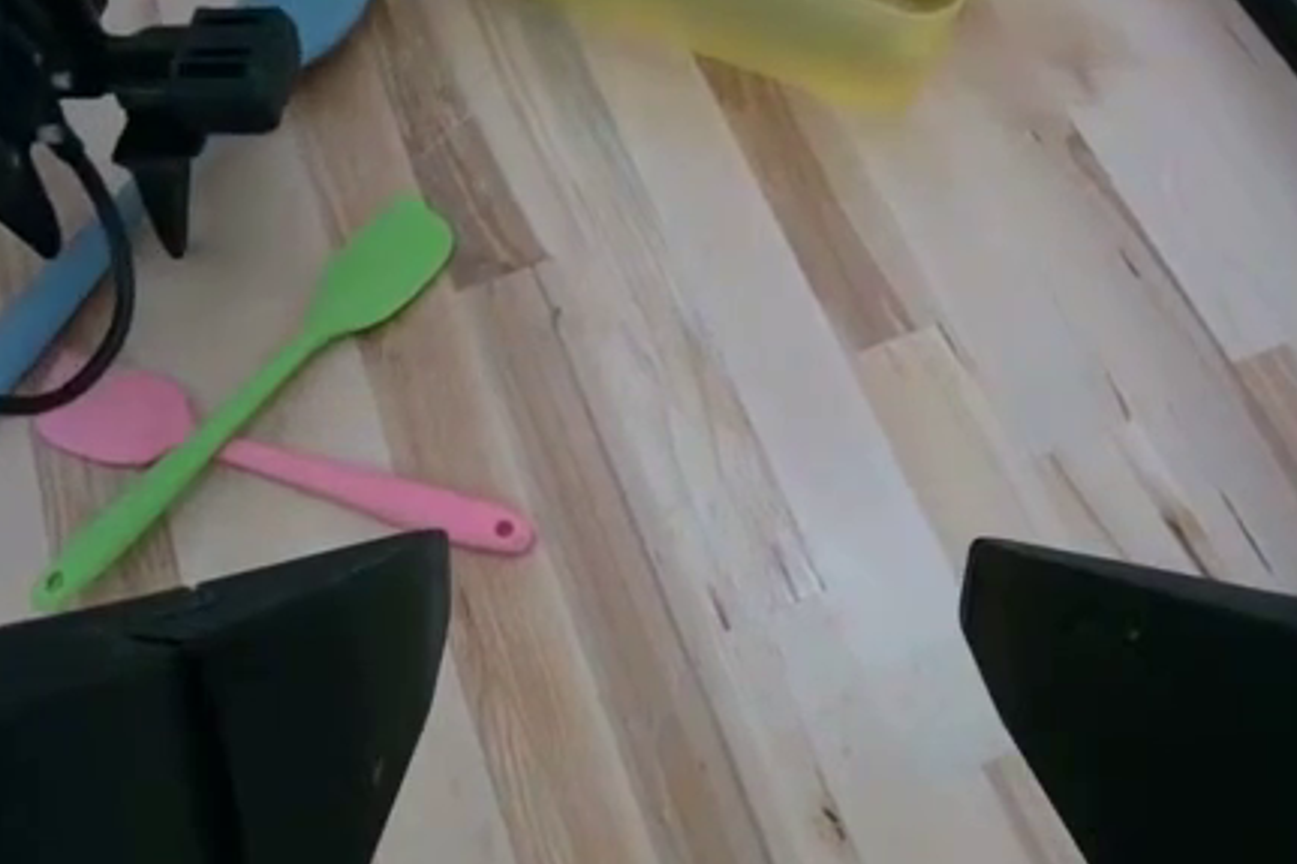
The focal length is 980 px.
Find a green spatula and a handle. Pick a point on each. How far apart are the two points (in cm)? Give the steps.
Green spatula: pixel (392, 257), depth ≈ 39.6 cm
Handle: pixel (419, 507), depth ≈ 35.6 cm
Gap in the image plane ≈ 9.9 cm
Depth gap = 39.6 - 35.6 = 4.0 cm
Straight-line distance = √(gap in the image plane² + depth gap²) = √(9.9² + 4.0²) = 10.7 cm
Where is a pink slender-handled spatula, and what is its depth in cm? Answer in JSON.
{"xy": [124, 422], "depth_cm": 37.7}
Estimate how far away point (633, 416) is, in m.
0.371
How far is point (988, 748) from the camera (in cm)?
32.2
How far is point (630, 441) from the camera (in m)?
0.367
